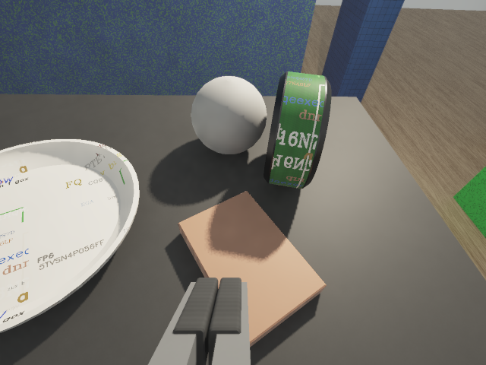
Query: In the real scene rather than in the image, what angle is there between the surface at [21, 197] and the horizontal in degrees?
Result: 0°
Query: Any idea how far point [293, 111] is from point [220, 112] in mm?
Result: 61 mm
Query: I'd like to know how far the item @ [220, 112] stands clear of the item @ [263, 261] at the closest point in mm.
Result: 40 mm
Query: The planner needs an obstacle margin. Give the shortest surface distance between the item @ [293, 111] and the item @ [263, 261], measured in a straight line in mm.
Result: 16 mm
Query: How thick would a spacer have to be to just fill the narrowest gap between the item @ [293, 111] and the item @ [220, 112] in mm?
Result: 6 mm
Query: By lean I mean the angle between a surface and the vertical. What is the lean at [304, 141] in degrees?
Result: 29°
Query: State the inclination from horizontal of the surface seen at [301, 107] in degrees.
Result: 32°
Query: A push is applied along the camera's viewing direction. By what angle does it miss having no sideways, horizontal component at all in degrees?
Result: 42°
